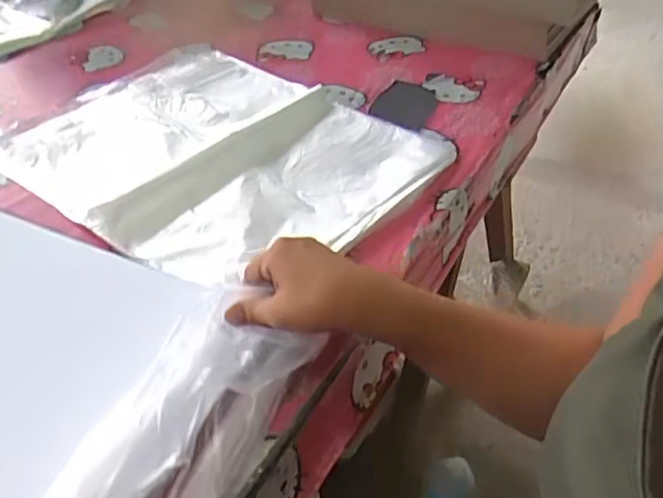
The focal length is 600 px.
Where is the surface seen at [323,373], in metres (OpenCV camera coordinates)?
(-0.006, 0.092, 0.445)

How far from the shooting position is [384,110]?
0.743 meters

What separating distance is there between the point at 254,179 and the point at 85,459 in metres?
0.329

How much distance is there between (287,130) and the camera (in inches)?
26.91

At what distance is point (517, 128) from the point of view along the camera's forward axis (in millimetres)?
708

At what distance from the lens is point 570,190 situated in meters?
1.991

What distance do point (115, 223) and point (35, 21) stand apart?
1.954 ft

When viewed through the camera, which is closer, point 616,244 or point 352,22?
point 352,22

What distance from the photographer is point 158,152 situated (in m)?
0.659

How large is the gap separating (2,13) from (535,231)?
4.759ft

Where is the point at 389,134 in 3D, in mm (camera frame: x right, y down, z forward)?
(65, -127, 665)

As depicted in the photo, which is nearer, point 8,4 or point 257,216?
point 257,216

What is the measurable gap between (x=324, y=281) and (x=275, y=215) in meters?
0.194

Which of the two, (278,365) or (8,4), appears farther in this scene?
(8,4)

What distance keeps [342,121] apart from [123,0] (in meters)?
0.555

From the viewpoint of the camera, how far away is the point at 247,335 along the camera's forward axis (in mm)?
422

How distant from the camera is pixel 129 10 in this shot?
40.26 inches

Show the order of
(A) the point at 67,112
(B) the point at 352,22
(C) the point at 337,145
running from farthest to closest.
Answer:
(B) the point at 352,22, (A) the point at 67,112, (C) the point at 337,145

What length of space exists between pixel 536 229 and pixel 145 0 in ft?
4.155

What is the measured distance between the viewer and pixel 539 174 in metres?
2.039

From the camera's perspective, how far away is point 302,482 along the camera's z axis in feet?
1.458

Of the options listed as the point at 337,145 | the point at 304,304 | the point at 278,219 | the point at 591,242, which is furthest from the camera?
the point at 591,242

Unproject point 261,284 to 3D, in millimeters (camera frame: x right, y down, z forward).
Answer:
(-52, 26, 444)
